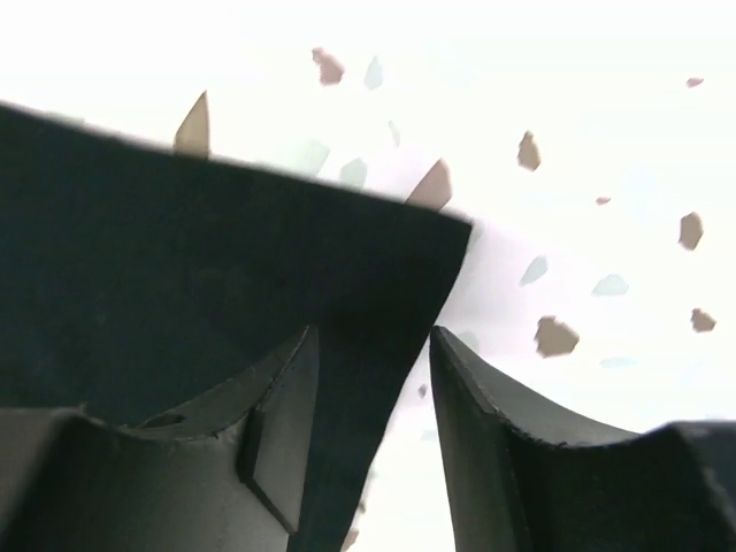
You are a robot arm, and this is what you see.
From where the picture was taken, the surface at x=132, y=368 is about 17 centimeters away.
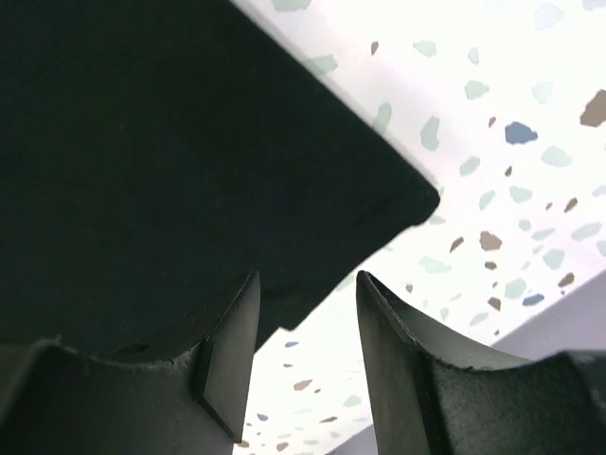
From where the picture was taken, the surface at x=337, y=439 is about 39 centimeters away.
